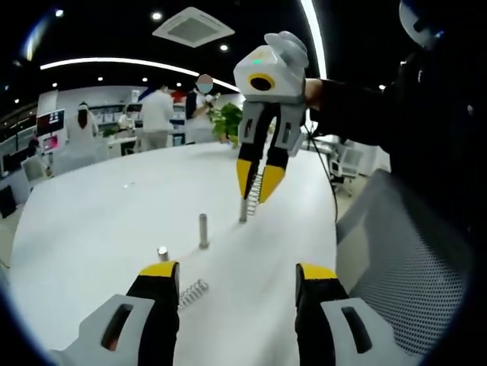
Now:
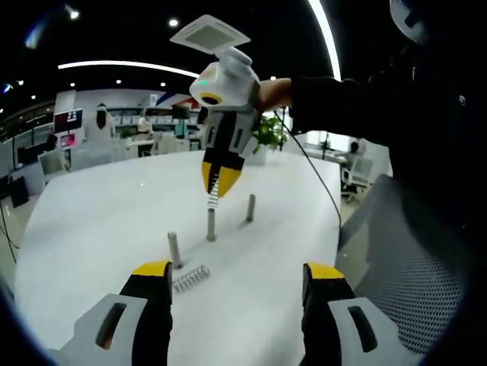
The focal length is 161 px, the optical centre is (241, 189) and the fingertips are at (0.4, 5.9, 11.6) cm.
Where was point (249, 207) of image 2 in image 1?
[243, 206]
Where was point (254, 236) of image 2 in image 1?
[251, 238]
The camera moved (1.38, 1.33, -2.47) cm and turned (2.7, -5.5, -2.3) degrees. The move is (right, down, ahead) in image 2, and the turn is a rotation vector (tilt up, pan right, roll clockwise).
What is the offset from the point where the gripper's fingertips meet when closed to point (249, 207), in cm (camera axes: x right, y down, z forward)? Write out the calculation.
Match in image 1: (243, 206)
Lens distortion: small
With the camera's turn undone = (243, 206) rotated by (-2.7, 5.5, 2.3) degrees = (258, 214)
Disparity in x = 258 − 249 = 9 px, too small to triangulate
Estimated depth ≈ 33.3 cm
Right of the camera ≈ 1.8 cm
Down from the camera ≈ 3.9 cm
Offset = (right, down, depth) − fingertips = (1.8, 3.9, 33.3) − (0.4, 5.9, 11.6) = (1.4, -2.0, 21.7) cm
Would closing now pinch that exact spot? no
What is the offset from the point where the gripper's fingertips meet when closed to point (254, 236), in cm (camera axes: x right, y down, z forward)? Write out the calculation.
Match in image 1: (251, 238)
Lens distortion: small
With the camera's turn undone = (251, 238) rotated by (-2.7, 5.5, 2.3) degrees = (265, 248)
Disparity in y = 248 − 236 = 12 px
Pixels from centre = 248 − 189 = 59 px
Depth = (focal length × move down − pixels from centre × move ahead) / disparity = (161 × 1.33 − 59 × (-2.47)) / 12 = (214.13 − (-145.73)) / 12 = 359.86 / 12 = 30.0 cm
Right of the camera ≈ 2.6 cm
Down from the camera ≈ 9.2 cm
Offset = (right, down, depth) − fingertips = (2.6, 9.2, 30.0) − (0.4, 5.9, 11.6) = (2.2, 3.3, 18.4) cm
Would closing now pinch that exact spot? no
